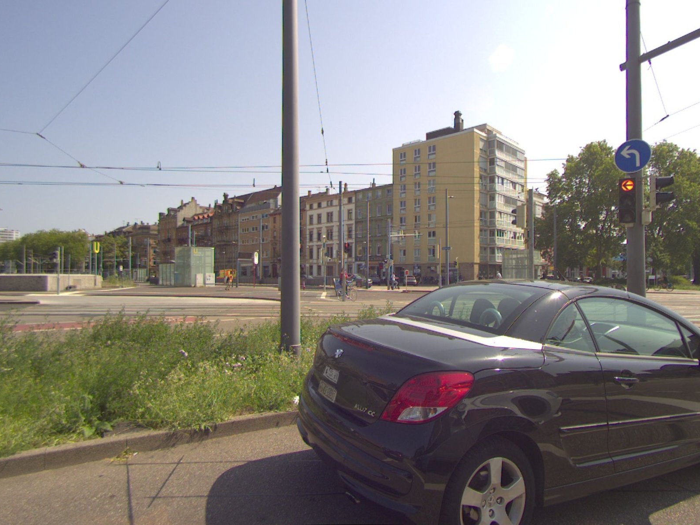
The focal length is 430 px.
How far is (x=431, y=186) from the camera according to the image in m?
70.4

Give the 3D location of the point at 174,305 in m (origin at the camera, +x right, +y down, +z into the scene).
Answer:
(-7.48, 1.77, 18.44)

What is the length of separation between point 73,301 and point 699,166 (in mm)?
84144

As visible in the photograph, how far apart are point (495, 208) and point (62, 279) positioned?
57680 millimetres

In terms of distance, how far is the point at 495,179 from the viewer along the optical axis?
67833 mm

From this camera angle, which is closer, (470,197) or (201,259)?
(201,259)

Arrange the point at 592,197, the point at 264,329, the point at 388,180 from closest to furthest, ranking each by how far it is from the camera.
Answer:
the point at 264,329
the point at 592,197
the point at 388,180

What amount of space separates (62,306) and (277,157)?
16.2 meters

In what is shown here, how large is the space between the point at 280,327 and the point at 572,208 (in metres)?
63.5

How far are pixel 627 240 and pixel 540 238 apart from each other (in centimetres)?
1741

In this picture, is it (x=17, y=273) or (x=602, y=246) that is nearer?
(x=17, y=273)

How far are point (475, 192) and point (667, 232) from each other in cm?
2549

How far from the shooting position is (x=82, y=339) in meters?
5.90

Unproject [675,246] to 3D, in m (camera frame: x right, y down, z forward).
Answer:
(43.81, -1.99, 57.36)

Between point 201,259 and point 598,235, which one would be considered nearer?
point 201,259

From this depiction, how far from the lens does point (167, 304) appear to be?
62.3 ft

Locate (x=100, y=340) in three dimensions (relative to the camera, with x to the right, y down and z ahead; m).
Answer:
(-3.56, 1.07, 6.20)

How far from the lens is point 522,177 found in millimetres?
79296

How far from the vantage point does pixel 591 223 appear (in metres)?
63.3

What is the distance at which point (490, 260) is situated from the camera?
6956cm

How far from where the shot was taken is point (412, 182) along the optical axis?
239ft

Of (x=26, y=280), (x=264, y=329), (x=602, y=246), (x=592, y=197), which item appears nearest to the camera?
(x=264, y=329)

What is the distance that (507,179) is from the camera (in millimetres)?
71400
